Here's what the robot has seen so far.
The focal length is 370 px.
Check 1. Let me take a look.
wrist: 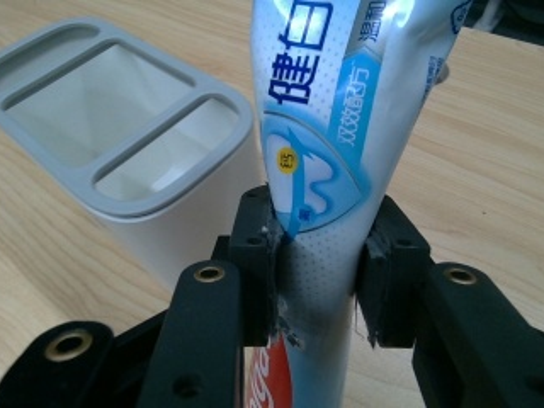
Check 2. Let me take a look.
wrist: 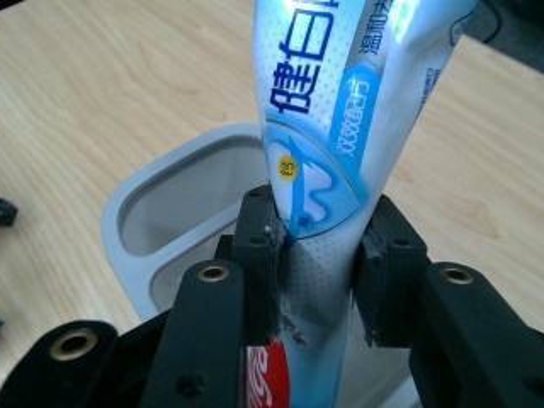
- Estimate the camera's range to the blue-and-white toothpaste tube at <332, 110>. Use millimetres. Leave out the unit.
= 67
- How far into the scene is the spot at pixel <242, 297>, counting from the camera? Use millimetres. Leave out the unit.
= 66
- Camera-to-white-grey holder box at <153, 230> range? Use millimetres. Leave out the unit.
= 143
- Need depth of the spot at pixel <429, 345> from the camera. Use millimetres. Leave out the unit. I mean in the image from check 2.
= 70
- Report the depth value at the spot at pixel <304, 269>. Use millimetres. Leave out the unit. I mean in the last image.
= 85
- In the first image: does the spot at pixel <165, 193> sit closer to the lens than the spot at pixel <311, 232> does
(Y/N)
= N
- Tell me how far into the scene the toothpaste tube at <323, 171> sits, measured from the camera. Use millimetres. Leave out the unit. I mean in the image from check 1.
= 74
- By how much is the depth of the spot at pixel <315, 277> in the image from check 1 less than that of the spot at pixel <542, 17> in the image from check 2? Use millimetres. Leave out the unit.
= 1295
